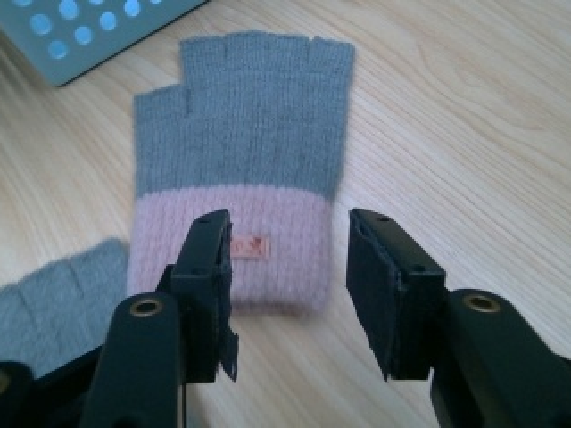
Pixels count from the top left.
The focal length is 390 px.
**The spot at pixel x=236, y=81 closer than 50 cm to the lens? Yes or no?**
Yes

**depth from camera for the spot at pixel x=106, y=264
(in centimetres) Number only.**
16.3

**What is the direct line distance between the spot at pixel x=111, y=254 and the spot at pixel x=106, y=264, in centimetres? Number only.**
0.5

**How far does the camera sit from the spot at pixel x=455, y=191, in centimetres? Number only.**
18.4

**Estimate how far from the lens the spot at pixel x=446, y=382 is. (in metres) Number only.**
0.068

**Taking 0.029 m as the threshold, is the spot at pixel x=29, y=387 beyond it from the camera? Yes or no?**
Yes

